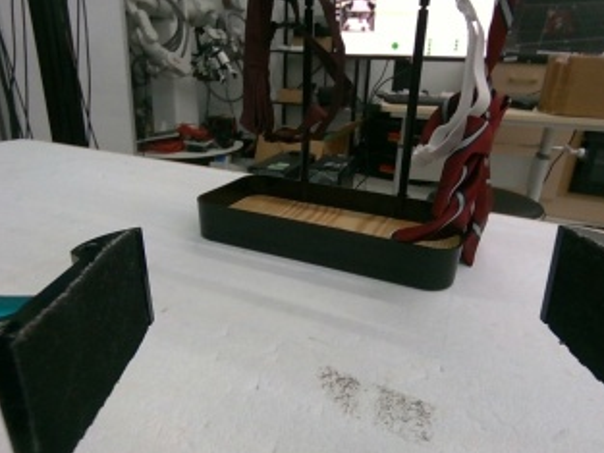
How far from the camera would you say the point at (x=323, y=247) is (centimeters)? 28.6 centimeters or so.
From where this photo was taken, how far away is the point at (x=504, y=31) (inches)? 9.8 inches or so.
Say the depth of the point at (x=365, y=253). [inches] Depth: 10.8 inches.
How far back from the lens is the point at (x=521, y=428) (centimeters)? 16.5 centimeters from the camera.
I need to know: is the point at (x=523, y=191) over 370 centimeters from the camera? no
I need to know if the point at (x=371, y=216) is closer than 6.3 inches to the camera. no
